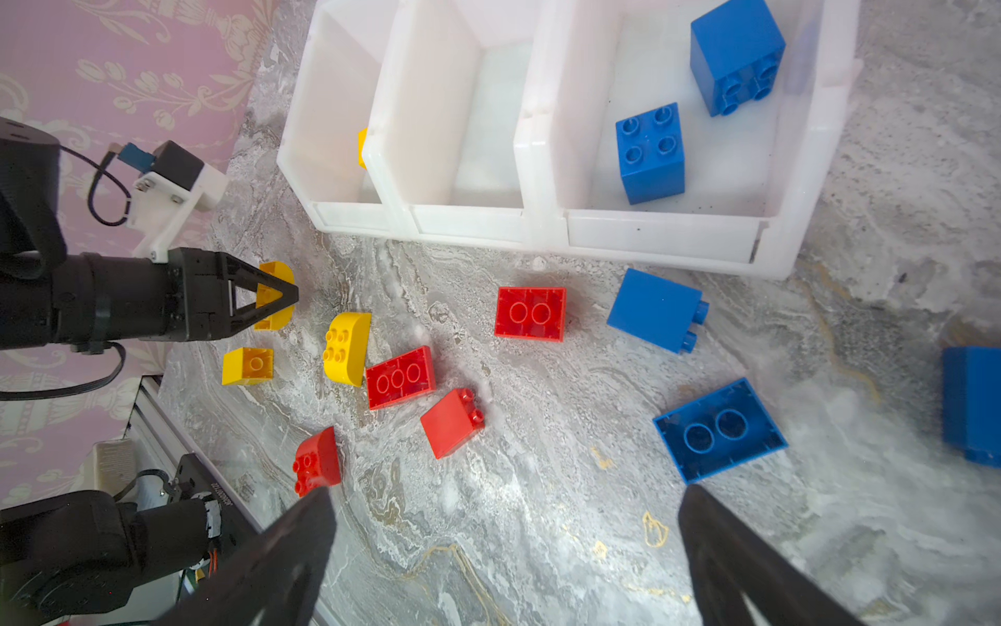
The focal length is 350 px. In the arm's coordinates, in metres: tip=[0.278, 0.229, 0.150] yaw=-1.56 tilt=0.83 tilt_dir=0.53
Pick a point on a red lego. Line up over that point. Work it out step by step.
Red lego: pixel (401, 379)
Where the gripper would land: (609, 442)
Offset right in the image: about -0.155 m
Offset up in the image: about 0.039 m
Image right, in the arm's axes = (cos(yaw), sin(yaw)) = (cos(-1.56), sin(-1.56)) = (0.011, -1.000)
Image up, in the arm's axes = (-sin(yaw), cos(yaw)) = (1.000, 0.011)
Move = offset right * image right + offset up * image up = -0.155 * (0.011, -1.000) + 0.039 * (1.000, 0.011) = (0.037, 0.155) m
Goal = tip + move = (0.278, 0.229) + (0.037, 0.155) = (0.315, 0.384) m
Distance to move = sqrt(0.037^2 + 0.155^2) = 0.159 m
Lined up before the move (within 0.02 m)? 0.159 >= 0.02, so no
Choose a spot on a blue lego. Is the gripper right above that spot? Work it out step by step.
Blue lego: pixel (655, 309)
Where the gripper would land: (609, 442)
Offset right in the image: about 0.036 m
Offset up in the image: about 0.067 m
Image right, in the arm's axes = (cos(yaw), sin(yaw)) = (cos(-1.56), sin(-1.56)) = (0.011, -1.000)
Image up, in the arm's axes = (-sin(yaw), cos(yaw)) = (1.000, 0.011)
Move = offset right * image right + offset up * image up = 0.036 * (0.011, -1.000) + 0.067 * (1.000, 0.011) = (0.067, -0.035) m
Goal = tip + move = (0.278, 0.229) + (0.067, -0.035) = (0.345, 0.194) m
Distance to move = sqrt(0.067^2 + (-0.035)^2) = 0.076 m
Lined up (within 0.02 m)? 0.076 >= 0.02, so no
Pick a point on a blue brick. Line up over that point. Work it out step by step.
Blue brick: pixel (721, 431)
Where the gripper would land: (609, 442)
Offset right in the image: about 0.059 m
Offset up in the image: about 0.010 m
Image right, in the arm's axes = (cos(yaw), sin(yaw)) = (cos(-1.56), sin(-1.56)) = (0.011, -1.000)
Image up, in the arm's axes = (-sin(yaw), cos(yaw)) = (1.000, 0.011)
Move = offset right * image right + offset up * image up = 0.059 * (0.011, -1.000) + 0.010 * (1.000, 0.011) = (0.011, -0.059) m
Goal = tip + move = (0.278, 0.229) + (0.011, -0.059) = (0.289, 0.170) m
Distance to move = sqrt(0.011^2 + (-0.059)^2) = 0.060 m
Lined up before the move (within 0.02 m)? 0.060 >= 0.02, so no
